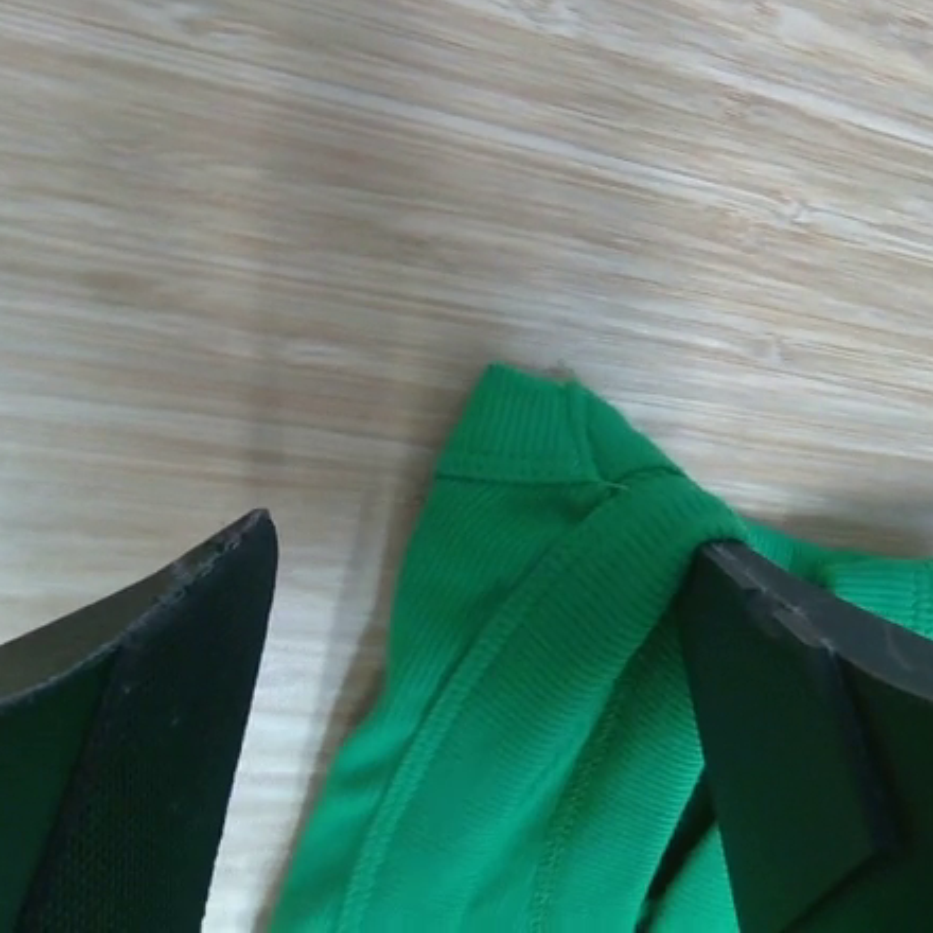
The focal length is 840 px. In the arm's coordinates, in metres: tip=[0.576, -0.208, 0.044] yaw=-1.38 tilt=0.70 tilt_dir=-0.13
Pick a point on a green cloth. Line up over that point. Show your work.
Green cloth: at (512, 783)
Going straight down, the gripper lands at: (466, 513)
Offset right in the image ~ 0.005 m
Offset up in the image ~ -0.052 m
Image right, in the arm's axes = (cos(yaw), sin(yaw)) = (cos(-1.38), sin(-1.38)) = (0.190, -0.982)
Image up, in the arm's axes = (-sin(yaw), cos(yaw)) = (0.982, 0.190)
Move = offset right * image right + offset up * image up = 0.005 * (0.190, -0.982) + (-0.052) * (0.982, 0.190) = (-0.050, -0.015) m
Target = tip + move = (0.576, -0.208) + (-0.050, -0.015) = (0.526, -0.223) m
Distance to move = sqrt((-0.050)**2 + (-0.015)**2) = 0.052 m
Already lined up (within 0.02 m)? 0.052 >= 0.02, so no
